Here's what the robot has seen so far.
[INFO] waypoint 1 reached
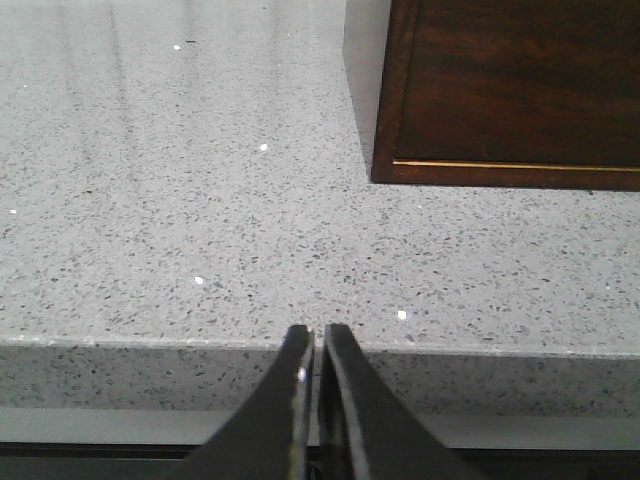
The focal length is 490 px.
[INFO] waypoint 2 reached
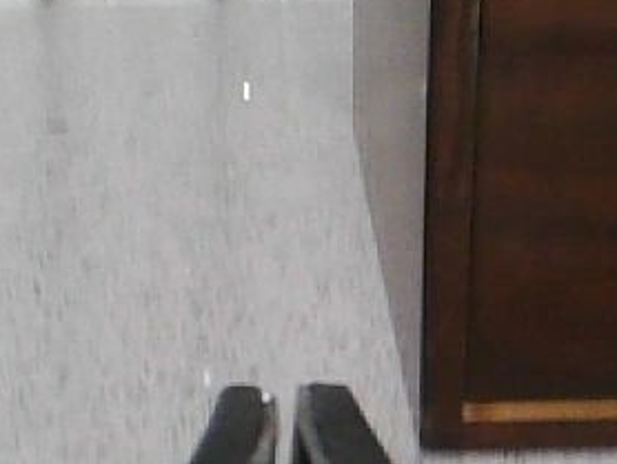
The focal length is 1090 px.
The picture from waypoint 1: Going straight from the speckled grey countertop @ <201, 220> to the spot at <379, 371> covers 11.7 cm.
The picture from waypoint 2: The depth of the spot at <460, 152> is 28.0 cm.
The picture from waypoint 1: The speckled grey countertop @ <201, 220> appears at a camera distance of 25.0 cm.
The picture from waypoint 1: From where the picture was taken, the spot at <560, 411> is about 20.4 cm away.
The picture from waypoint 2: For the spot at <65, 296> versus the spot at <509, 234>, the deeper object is the spot at <65, 296>.
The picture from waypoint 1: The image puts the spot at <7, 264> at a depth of 21.7 cm.
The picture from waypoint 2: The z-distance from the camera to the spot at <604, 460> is 32.0 cm.
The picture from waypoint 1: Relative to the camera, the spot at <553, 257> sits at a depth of 23.6 cm.
